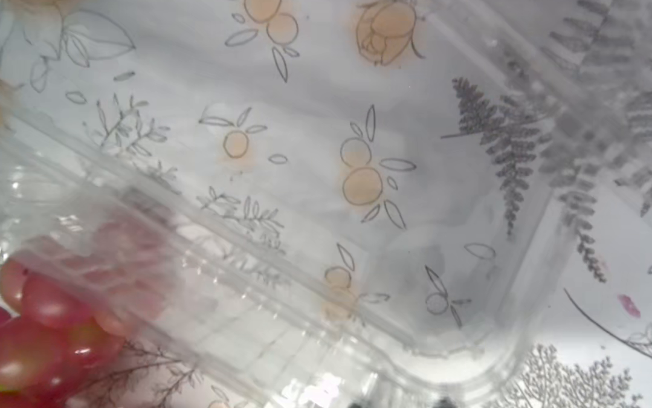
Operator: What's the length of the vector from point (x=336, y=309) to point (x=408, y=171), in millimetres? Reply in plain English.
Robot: The real-world distance between point (x=336, y=309) and point (x=408, y=171) is approximately 49 millimetres.
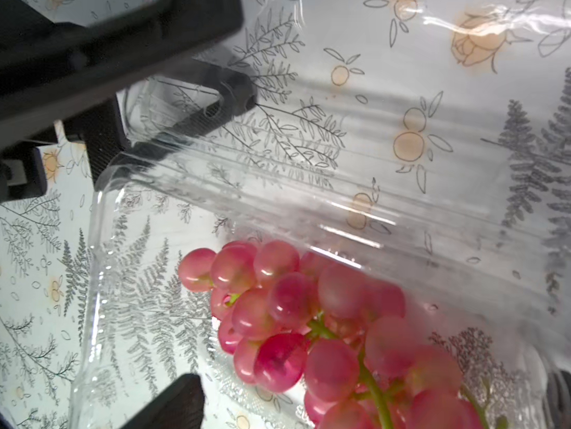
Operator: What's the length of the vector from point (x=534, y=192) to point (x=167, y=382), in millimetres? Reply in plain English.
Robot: The real-world distance between point (x=534, y=192) and point (x=167, y=382) is approximately 218 millimetres.
